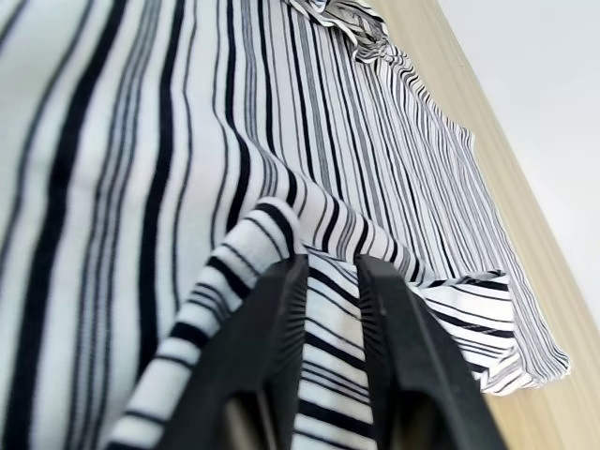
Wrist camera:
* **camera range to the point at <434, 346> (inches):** 2.4
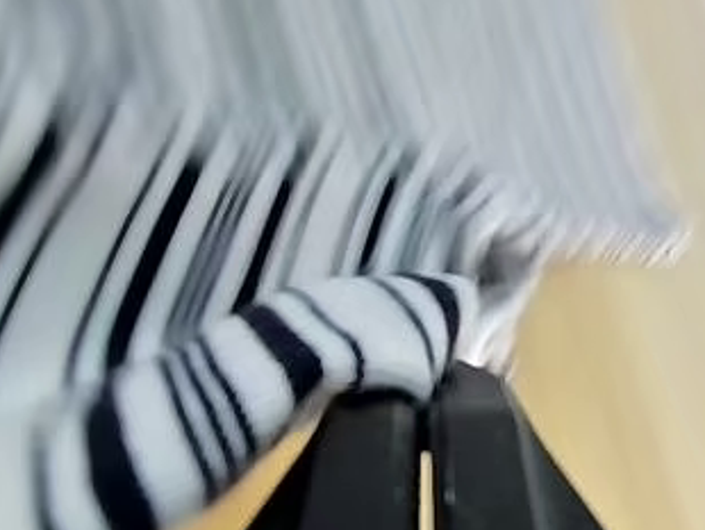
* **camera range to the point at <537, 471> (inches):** 2.6
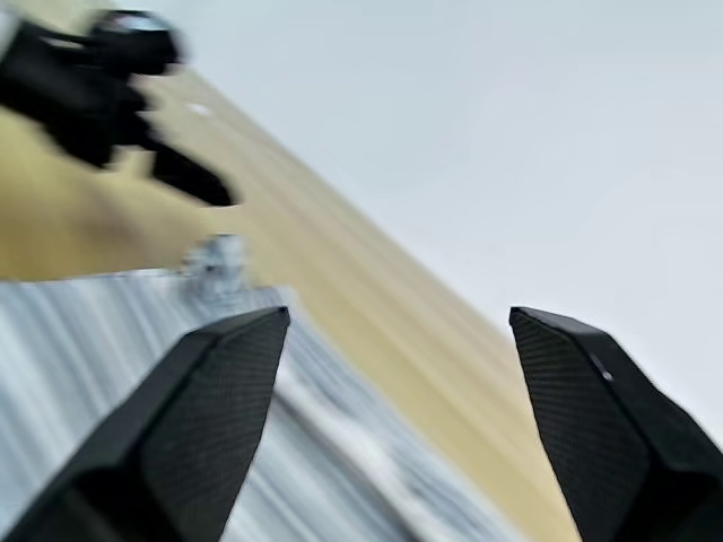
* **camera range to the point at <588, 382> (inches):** 2.5
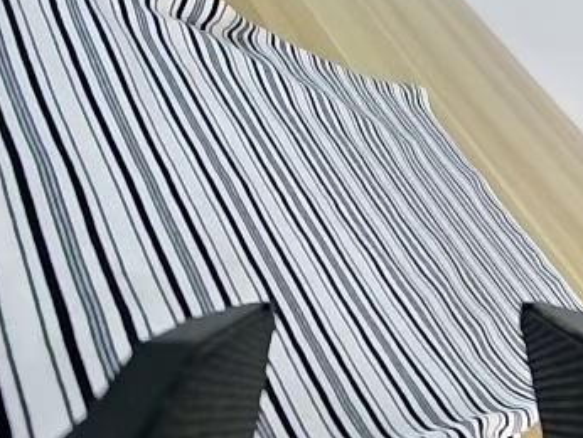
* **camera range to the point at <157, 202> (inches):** 9.3
